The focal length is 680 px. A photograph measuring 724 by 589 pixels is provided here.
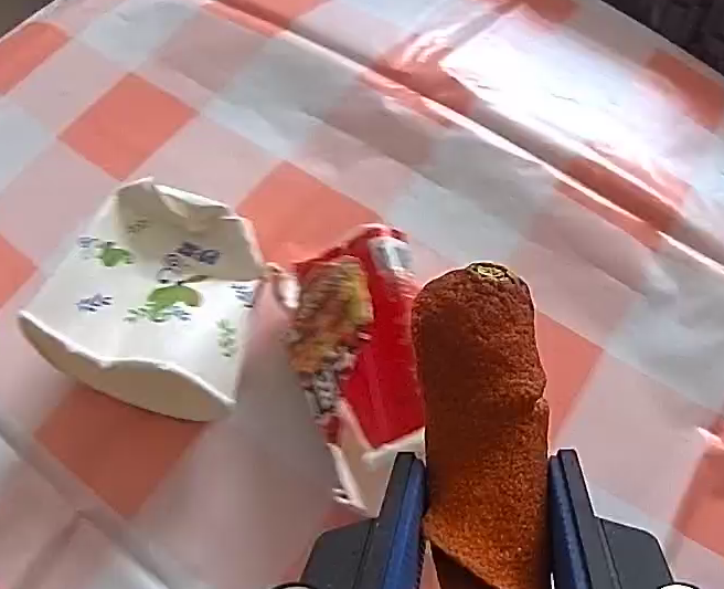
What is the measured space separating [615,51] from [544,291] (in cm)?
18.3

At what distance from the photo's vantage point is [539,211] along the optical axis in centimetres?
29.8

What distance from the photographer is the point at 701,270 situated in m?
0.282

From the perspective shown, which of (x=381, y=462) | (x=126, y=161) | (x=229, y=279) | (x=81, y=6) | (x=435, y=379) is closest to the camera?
(x=435, y=379)

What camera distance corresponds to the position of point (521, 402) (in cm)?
11.4

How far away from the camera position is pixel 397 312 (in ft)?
0.766

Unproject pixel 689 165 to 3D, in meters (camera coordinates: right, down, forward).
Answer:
(0.168, -0.069, 0.320)

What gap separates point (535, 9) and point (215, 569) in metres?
0.353

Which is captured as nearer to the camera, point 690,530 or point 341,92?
point 690,530

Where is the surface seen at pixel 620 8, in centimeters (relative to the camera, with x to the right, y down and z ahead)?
(16.9, -19.7, 41.0)

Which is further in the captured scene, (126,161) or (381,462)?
(126,161)

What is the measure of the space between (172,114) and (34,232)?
0.299 feet

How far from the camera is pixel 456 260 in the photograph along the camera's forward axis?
29.1 centimetres

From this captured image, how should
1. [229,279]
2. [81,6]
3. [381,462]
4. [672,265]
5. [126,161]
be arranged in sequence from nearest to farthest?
1. [381,462]
2. [229,279]
3. [672,265]
4. [126,161]
5. [81,6]

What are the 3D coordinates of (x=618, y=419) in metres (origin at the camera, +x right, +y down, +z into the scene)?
(0.101, 0.050, 0.254)

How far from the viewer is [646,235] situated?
0.955 ft

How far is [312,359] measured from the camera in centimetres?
23.2

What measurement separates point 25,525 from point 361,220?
19.1 cm

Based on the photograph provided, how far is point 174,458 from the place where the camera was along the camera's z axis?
244 mm

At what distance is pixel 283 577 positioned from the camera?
0.735ft

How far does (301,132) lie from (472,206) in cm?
9.1

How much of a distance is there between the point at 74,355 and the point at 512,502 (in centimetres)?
17.7

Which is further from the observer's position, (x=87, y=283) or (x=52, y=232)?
(x=52, y=232)
